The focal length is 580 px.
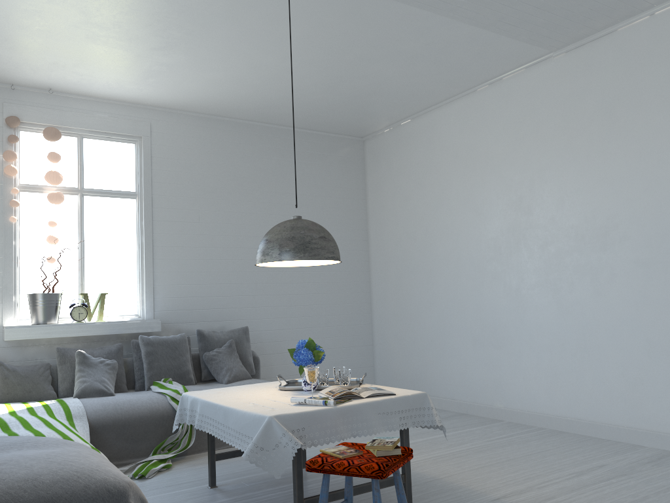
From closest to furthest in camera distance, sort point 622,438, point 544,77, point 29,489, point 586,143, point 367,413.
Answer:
point 29,489 → point 367,413 → point 622,438 → point 586,143 → point 544,77

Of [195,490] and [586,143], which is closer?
[195,490]

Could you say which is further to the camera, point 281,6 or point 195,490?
point 281,6

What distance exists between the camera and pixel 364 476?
2.65m

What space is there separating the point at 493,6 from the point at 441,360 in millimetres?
3979

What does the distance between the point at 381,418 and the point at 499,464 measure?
1.61 meters

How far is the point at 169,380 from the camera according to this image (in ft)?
19.1

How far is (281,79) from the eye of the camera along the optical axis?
6.09 m

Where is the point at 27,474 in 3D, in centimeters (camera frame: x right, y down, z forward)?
(-149, 103, 282)

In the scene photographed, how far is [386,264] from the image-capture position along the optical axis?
7918 millimetres

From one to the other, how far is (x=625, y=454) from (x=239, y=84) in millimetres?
5030

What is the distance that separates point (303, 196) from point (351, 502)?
5.19 metres

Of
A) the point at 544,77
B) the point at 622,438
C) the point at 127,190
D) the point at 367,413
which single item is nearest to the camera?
the point at 367,413

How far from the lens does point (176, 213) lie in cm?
679

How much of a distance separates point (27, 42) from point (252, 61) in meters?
1.97

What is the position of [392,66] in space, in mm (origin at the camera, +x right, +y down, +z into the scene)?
(586, -1979, 5875)

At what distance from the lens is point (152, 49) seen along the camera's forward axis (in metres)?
5.27

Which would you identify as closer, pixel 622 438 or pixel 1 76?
pixel 622 438

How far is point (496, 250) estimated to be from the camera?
6297mm

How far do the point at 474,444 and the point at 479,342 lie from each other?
1528 millimetres

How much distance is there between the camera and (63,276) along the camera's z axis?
6.14 meters

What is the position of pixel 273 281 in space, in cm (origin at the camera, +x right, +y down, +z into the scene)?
(-79, 25, 741)

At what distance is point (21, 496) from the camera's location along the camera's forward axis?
268cm
